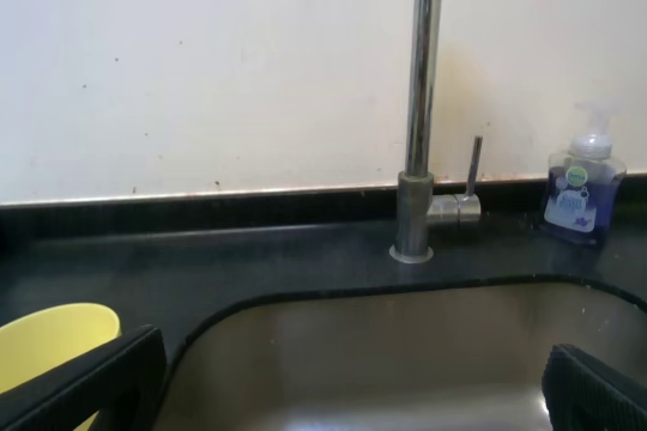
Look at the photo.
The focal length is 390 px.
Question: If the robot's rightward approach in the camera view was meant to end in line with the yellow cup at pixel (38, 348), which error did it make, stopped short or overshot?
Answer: overshot

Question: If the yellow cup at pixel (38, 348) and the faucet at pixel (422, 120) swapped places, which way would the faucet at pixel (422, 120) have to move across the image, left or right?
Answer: left

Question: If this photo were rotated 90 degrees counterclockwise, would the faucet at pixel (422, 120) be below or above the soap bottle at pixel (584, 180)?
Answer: below

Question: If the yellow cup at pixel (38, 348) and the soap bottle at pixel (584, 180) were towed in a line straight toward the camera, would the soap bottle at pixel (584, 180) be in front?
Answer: no

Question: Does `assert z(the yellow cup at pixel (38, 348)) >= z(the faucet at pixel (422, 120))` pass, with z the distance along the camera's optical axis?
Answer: no

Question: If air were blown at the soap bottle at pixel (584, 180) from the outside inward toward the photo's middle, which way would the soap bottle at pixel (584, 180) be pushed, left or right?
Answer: left

